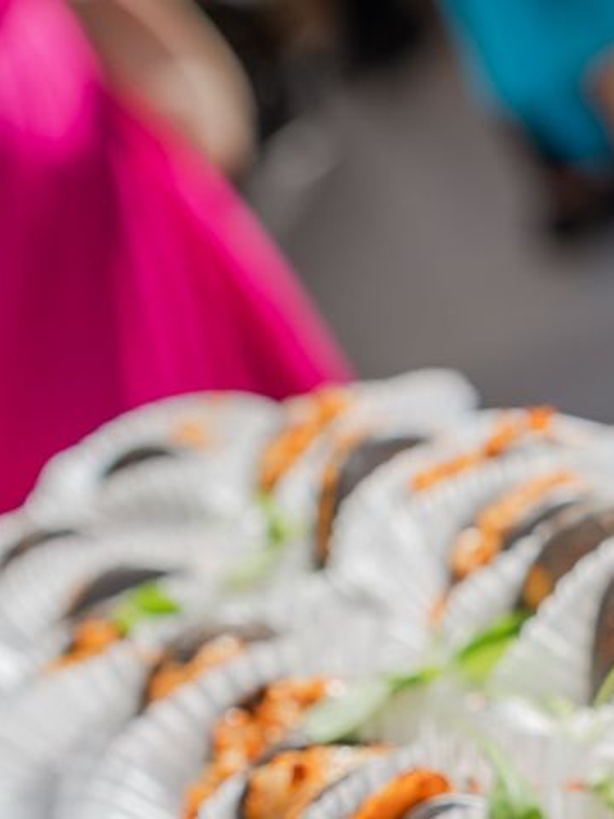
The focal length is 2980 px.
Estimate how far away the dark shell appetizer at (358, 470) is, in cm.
100.9
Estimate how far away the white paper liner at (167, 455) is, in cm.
114.7
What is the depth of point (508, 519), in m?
0.928
